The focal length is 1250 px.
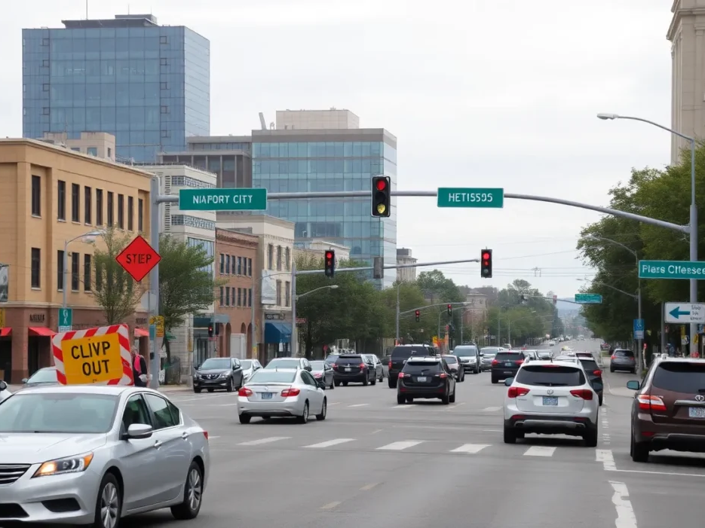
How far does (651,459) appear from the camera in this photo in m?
22.0

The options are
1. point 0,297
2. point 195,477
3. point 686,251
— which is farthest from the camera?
point 0,297

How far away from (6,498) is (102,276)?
55.4 m

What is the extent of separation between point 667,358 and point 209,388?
37651 mm

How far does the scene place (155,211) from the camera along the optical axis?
31563 mm

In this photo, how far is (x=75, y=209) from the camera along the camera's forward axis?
67517 mm

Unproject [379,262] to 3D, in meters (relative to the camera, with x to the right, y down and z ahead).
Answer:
(1.27, -0.07, 58.74)

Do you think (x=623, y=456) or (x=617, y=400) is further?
(x=617, y=400)

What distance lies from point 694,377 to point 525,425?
5.00m

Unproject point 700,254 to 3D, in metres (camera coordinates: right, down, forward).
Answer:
(11.91, -0.31, 42.83)

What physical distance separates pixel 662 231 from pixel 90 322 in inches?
1320

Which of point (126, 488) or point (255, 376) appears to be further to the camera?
point (255, 376)

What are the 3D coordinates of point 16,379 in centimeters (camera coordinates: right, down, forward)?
(-1631, 560, 6094)

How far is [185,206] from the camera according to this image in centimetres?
3192

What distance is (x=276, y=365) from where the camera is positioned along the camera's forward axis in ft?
148

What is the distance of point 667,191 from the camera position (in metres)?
46.8

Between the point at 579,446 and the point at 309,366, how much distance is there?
29.5 meters

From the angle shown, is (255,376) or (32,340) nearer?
(255,376)

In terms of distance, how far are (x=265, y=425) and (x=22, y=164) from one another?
1384 inches

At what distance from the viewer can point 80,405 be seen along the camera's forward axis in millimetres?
11837

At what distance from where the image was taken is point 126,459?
448 inches

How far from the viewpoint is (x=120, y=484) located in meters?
11.3

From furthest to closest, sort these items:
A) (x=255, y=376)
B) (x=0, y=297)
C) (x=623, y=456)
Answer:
1. (x=0, y=297)
2. (x=255, y=376)
3. (x=623, y=456)
